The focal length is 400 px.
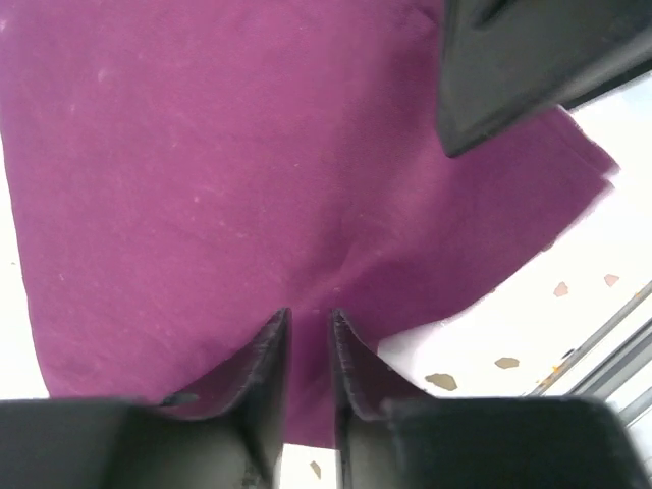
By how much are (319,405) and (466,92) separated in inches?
5.97

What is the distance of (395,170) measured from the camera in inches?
6.84

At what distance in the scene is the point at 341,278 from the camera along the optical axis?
18.5 centimetres

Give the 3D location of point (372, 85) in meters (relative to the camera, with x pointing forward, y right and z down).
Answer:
(0.168, 0.017, -0.069)

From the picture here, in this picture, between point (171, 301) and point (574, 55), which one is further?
point (171, 301)

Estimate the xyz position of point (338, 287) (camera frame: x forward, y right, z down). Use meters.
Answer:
(0.186, 0.003, 0.019)

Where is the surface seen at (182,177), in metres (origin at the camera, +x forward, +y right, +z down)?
(0.195, -0.074, -0.035)

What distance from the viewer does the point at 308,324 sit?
0.188 meters

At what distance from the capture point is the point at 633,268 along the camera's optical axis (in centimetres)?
20.2

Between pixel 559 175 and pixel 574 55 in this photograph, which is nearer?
pixel 574 55

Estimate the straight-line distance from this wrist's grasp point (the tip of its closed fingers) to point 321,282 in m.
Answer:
0.040

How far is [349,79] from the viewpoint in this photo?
0.169 m

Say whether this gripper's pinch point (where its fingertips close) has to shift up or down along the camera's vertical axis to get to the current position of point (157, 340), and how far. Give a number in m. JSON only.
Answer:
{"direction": "down", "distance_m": 0.026}

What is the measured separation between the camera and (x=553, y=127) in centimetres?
15.7

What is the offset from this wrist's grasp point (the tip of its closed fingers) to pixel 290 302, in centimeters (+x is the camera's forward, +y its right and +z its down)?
(4.4, -1.2, 0.2)

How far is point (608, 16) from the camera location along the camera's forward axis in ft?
0.205

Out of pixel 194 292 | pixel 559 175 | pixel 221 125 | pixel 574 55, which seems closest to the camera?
pixel 574 55

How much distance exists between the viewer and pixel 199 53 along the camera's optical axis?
0.586 feet

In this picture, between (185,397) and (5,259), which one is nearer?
(185,397)

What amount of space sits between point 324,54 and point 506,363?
0.191 metres

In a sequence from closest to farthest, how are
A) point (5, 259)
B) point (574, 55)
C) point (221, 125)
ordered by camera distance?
point (574, 55) → point (221, 125) → point (5, 259)

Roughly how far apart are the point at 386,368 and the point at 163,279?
0.156m

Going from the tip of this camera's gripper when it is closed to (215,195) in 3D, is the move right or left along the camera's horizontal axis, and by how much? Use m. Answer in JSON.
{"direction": "left", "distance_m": 0.049}

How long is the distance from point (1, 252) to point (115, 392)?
0.592ft

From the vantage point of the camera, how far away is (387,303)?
7.34 inches

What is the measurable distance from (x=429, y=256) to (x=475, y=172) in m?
0.041

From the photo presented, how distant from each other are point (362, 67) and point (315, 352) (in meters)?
0.128
